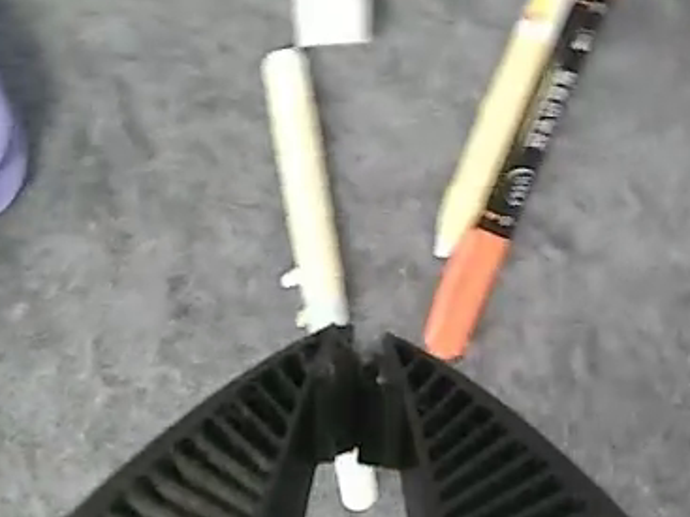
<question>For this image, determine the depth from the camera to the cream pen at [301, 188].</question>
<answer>I'd estimate 247 mm.</answer>
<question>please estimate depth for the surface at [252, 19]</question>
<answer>Around 244 mm.</answer>
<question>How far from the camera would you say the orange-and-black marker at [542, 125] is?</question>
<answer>Its depth is about 239 mm.</answer>
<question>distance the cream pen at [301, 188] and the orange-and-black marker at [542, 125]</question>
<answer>My estimate is 72 mm.</answer>
